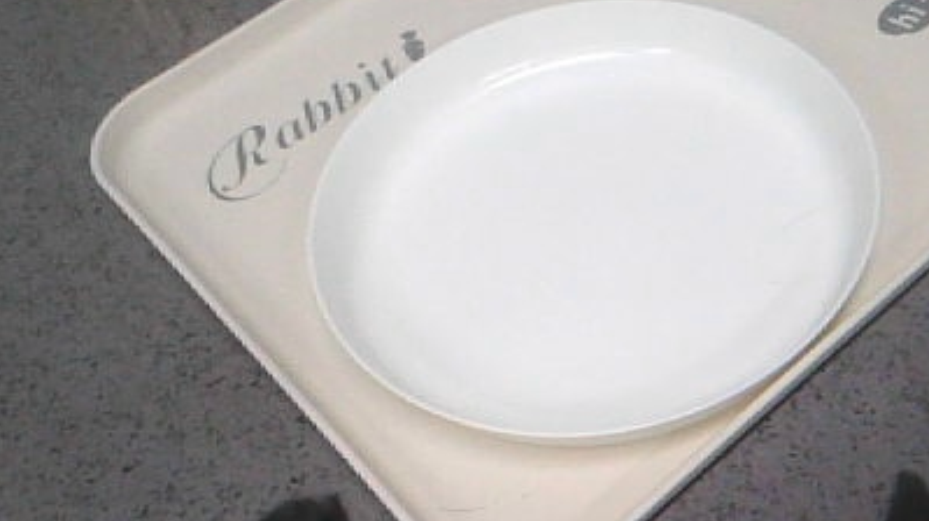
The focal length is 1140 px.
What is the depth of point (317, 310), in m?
0.376
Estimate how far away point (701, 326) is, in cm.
34.9
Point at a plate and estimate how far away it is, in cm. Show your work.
Location: (597, 217)
Endpoints: (310, 222), (876, 222)
Size in the image = 876 - 310 = 566 px
Real size: about 18.1 cm
Distance from the camera = focal length * real size / size in the image = 1140 * 18.1 / 566 = 36.5 cm
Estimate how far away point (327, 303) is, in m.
0.350
